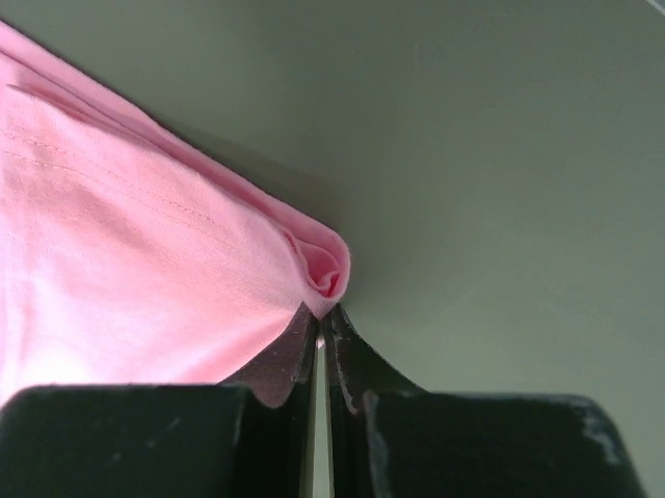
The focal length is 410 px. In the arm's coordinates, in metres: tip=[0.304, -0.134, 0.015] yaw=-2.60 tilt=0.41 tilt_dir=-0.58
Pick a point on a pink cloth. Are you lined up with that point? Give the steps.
Pink cloth: pixel (151, 267)
Spot straight below the gripper: (324, 301)
Offset right in the image ≈ -0.060 m
Offset up in the image ≈ 0.015 m
Image right, in the arm's axes = (cos(yaw), sin(yaw)) = (cos(-2.60), sin(-2.60)) = (-0.857, -0.516)
Image up, in the arm's axes = (-sin(yaw), cos(yaw)) = (0.516, -0.857)
Move = offset right · image right + offset up · image up = -0.060 · (-0.857, -0.516) + 0.015 · (0.516, -0.857) = (0.059, 0.018) m
New position = tip + move = (0.304, -0.134) + (0.059, 0.018) = (0.363, -0.116) m
Length of the move = √(0.059² + 0.018²) = 0.062 m
Lined up (within 0.02 m)? 0.062 ≥ 0.02, so no
